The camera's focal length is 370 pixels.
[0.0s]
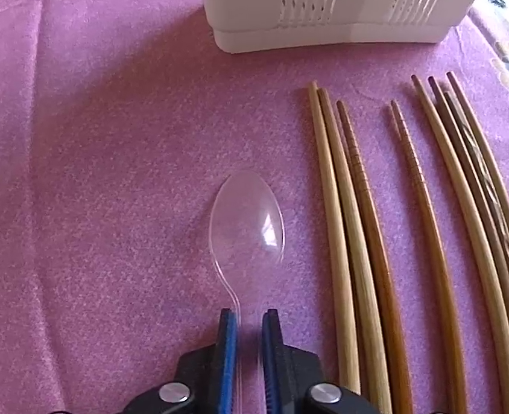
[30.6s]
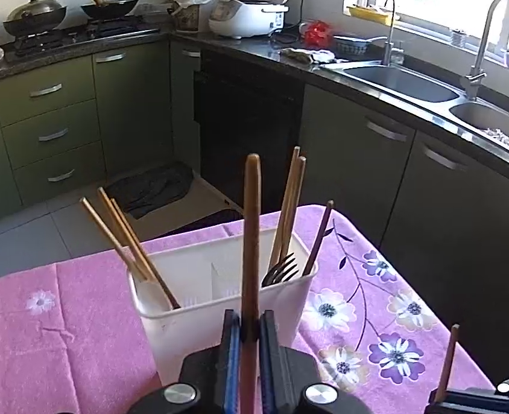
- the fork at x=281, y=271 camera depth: 30.5 centimeters
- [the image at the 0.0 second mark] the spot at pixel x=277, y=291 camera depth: 13.1 centimeters
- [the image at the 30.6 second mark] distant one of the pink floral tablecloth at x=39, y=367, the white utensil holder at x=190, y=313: The pink floral tablecloth
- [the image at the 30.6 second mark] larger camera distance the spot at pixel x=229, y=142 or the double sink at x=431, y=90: The spot at pixel x=229, y=142
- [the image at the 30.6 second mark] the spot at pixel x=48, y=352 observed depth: 36.3 centimeters
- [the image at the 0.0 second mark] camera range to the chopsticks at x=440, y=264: 13.3 centimeters
